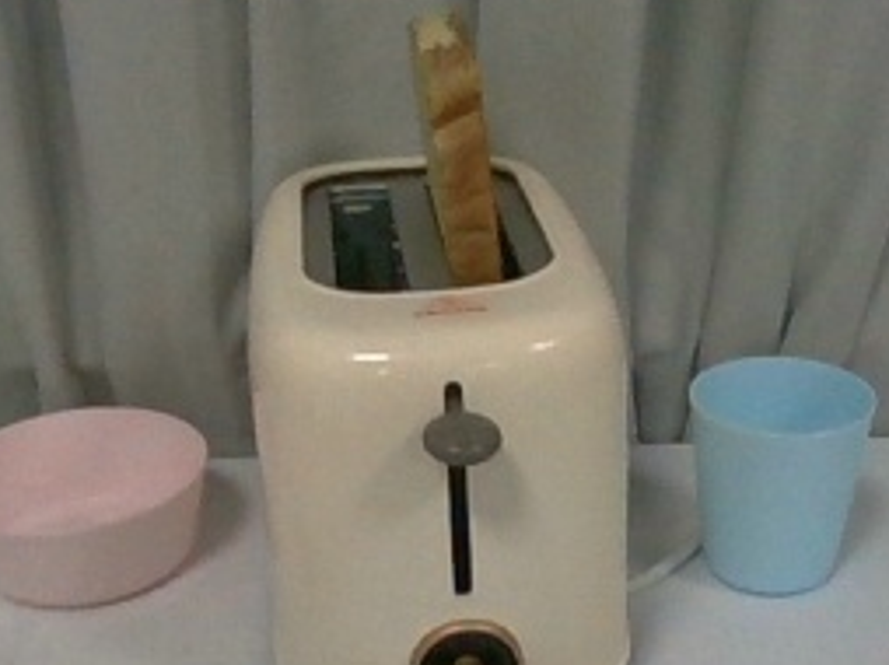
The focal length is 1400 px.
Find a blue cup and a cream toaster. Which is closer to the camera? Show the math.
Blue cup: at (792, 453), depth: about 56.0 cm
Cream toaster: at (442, 428), depth: about 42.6 cm
Depths: 42.6 < 56.0
Closer to the camera: cream toaster
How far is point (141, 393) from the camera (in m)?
0.68
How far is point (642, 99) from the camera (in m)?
0.60
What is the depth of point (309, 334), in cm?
44.8
